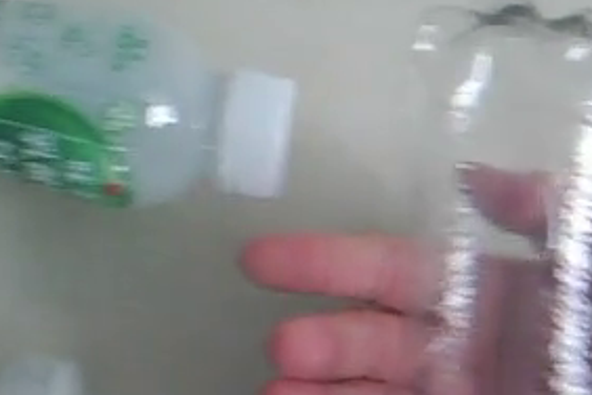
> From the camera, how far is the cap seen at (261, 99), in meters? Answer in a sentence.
Along the camera's viewing axis, the cap seen at (261, 99) is 0.316 m out.
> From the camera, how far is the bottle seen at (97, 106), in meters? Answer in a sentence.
Along the camera's viewing axis, the bottle seen at (97, 106) is 0.292 m out.
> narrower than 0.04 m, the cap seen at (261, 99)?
Yes.
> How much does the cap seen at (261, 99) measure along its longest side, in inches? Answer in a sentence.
Physically, the cap seen at (261, 99) is about 1.5 in in length.
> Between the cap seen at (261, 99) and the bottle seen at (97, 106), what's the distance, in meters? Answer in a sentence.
The segment joining the cap seen at (261, 99) and the bottle seen at (97, 106) has a length of 0.052 m.
